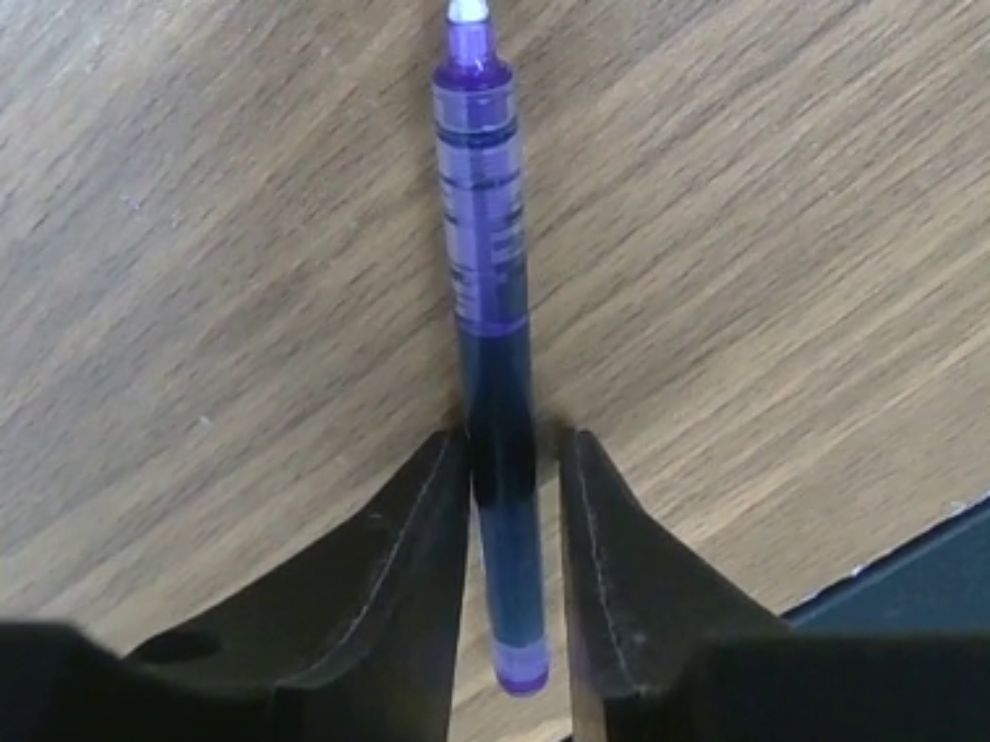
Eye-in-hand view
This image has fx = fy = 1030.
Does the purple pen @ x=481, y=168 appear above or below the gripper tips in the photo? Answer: Above
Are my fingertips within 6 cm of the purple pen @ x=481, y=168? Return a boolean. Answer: True
